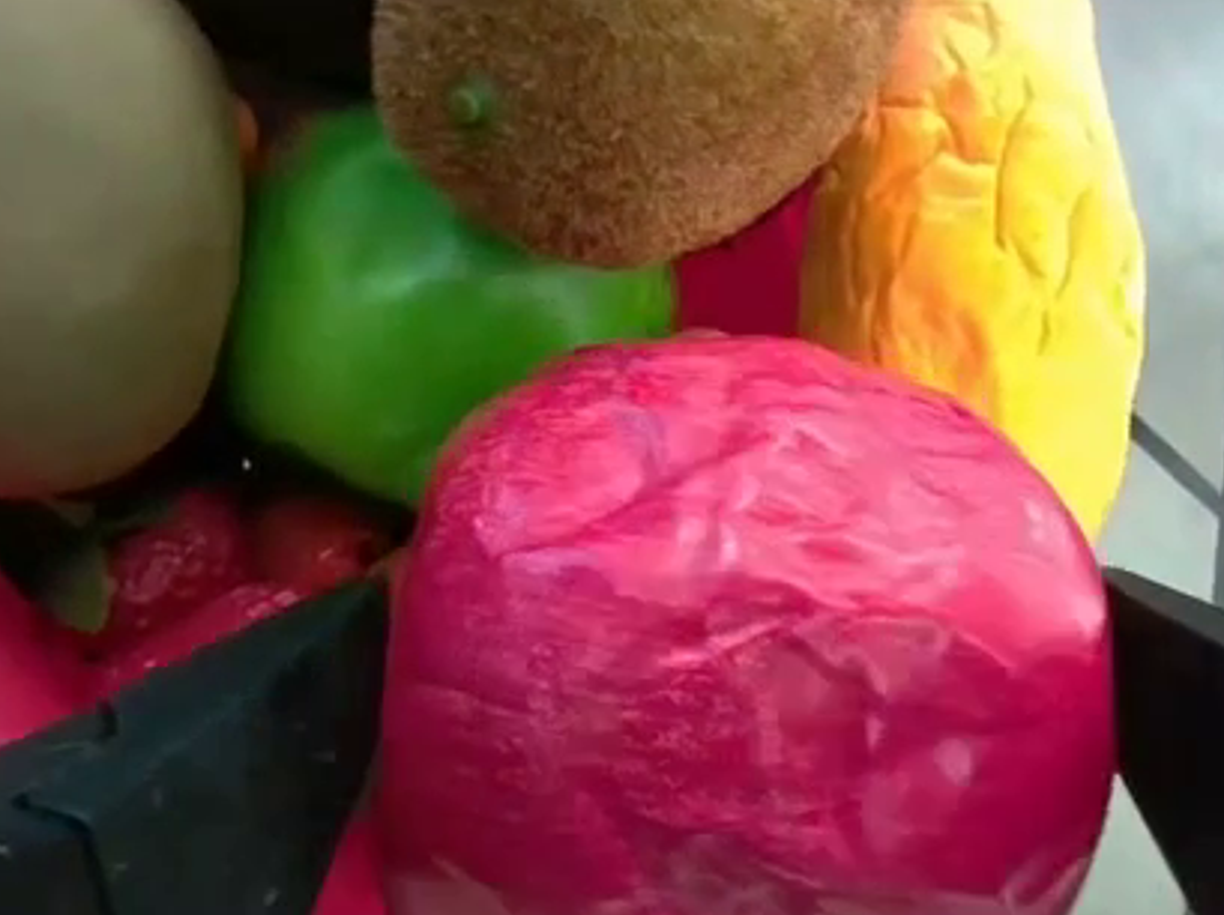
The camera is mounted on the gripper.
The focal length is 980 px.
Operator: How far does the camera sit from the glossy red fruit at column 181, row 563? Don't use digits.
Robot: fourteen centimetres
Operator: depth of the fuzzy brown kiwi at column 626, row 73
Don't use digits.
Robot: ten centimetres
